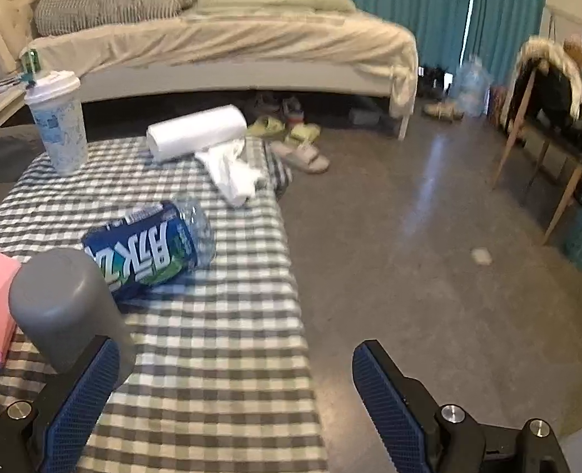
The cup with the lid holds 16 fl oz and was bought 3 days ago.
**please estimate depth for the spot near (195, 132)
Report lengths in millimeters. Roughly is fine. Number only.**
461

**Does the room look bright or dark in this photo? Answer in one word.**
Bright

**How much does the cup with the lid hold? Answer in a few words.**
16 fl oz

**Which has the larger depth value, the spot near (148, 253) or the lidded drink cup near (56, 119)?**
lidded drink cup

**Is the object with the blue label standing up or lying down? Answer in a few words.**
Lying on its side

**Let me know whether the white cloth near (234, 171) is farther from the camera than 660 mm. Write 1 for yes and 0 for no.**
0

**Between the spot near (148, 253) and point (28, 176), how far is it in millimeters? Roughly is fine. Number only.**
346

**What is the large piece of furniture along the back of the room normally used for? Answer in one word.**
Sleeping

